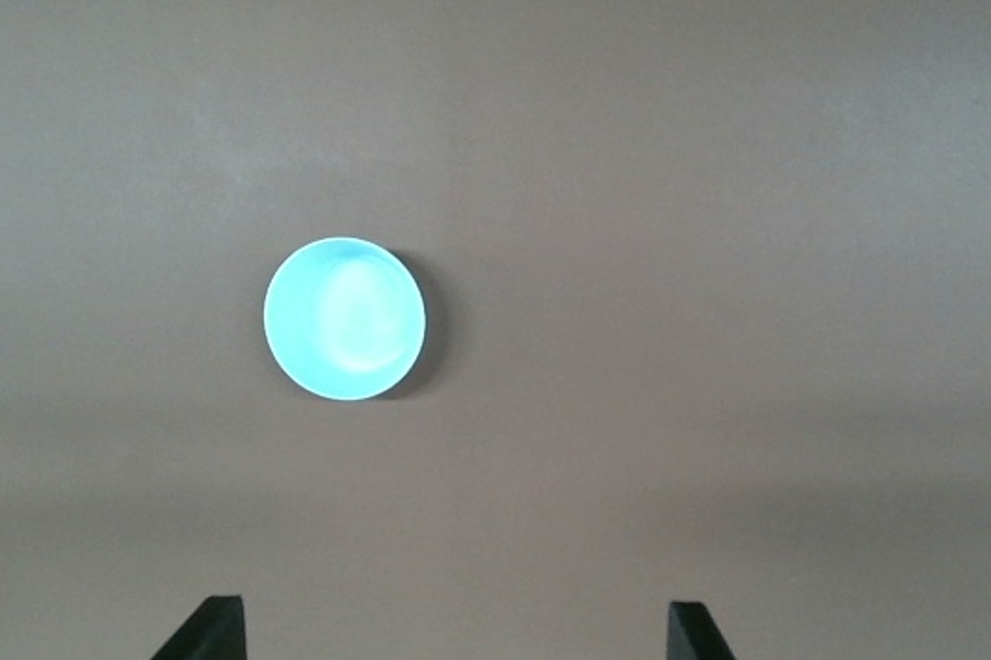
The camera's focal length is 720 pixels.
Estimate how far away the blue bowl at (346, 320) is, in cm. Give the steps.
Physical size ≈ 11.9 cm
Opposite edges: (344, 238), (344, 398)
Apparent size = 398 - 238 = 160 px
Depth = focal length · physical size / apparent size = 720 · 11.9 / 160 = 53.5 cm
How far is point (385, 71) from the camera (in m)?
0.539
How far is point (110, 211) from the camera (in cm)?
56.8
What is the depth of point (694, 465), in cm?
56.0
